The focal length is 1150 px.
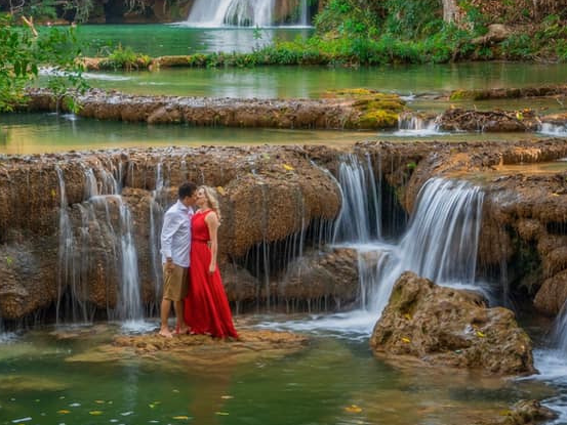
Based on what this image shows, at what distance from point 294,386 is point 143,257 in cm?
343

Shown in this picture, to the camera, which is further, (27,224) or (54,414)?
(27,224)

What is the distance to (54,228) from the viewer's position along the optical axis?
1264 centimetres

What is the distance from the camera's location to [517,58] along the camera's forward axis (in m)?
28.2

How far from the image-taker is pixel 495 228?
1216 cm

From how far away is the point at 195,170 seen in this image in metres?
13.3

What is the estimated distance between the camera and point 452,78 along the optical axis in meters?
23.5

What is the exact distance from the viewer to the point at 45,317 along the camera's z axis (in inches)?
490

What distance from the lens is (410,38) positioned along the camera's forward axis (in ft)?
109

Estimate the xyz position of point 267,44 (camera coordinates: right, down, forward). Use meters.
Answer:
(-0.46, -4.68, 32.25)

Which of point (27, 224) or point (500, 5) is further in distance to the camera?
point (500, 5)

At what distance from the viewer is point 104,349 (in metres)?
11.2

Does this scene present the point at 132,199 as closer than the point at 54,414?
No

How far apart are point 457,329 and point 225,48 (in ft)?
79.5

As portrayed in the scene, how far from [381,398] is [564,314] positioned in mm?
2344

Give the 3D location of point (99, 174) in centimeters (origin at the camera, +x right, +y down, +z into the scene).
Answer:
(-209, -43, 1303)

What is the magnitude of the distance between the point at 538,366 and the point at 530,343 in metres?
0.25

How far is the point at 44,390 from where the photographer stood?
9885mm

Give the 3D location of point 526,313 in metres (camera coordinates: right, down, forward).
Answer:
(2.50, 1.05, 11.93)

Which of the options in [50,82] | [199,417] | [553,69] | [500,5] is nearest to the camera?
[199,417]

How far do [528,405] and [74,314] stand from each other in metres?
5.51

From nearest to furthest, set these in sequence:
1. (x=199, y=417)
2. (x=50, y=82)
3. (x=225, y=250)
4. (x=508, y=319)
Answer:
(x=199, y=417) → (x=508, y=319) → (x=225, y=250) → (x=50, y=82)

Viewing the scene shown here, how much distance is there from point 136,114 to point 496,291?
26.1ft
